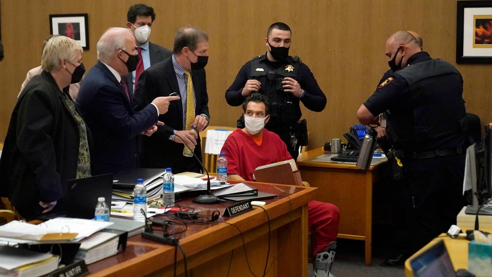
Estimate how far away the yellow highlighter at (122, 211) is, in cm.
244.1
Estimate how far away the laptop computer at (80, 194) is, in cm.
219.5
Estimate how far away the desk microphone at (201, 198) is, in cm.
268.9
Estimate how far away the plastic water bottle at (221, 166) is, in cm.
317.6
